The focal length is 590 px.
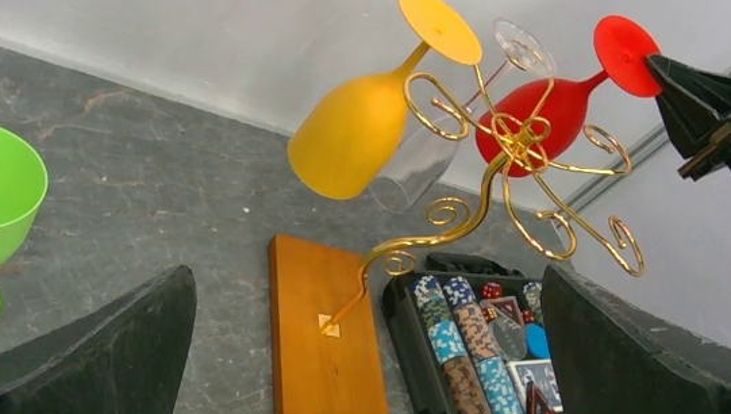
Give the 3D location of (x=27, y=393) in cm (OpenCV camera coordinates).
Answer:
(-4.4, 2.4, 7.7)

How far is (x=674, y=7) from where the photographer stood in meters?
0.802

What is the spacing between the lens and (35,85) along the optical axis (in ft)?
2.060

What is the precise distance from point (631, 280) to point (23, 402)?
1045 mm

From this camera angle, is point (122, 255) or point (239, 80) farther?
point (239, 80)

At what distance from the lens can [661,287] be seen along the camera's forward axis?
0.944m

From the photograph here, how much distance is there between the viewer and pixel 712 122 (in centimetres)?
42.9

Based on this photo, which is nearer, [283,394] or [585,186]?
[283,394]

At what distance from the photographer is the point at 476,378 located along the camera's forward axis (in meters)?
0.631

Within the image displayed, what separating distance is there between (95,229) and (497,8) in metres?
0.547

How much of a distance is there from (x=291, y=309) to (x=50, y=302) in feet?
0.727

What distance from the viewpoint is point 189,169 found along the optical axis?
67.9 centimetres

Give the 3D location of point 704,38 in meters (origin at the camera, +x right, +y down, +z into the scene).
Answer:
(0.509, -0.252, 0.857)

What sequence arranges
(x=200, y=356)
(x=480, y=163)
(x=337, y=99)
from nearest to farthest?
(x=337, y=99) → (x=200, y=356) → (x=480, y=163)

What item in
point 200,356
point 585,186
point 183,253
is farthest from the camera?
point 585,186

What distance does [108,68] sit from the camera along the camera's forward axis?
70.1cm

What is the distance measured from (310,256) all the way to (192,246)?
0.132 metres

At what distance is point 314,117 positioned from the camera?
49.6 centimetres

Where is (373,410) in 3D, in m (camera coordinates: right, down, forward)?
(0.008, 0.207, 0.591)

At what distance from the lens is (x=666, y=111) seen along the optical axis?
18.15 inches

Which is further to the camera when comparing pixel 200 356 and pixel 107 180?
pixel 107 180

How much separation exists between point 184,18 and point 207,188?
0.202 metres

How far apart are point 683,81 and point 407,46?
39.3 centimetres
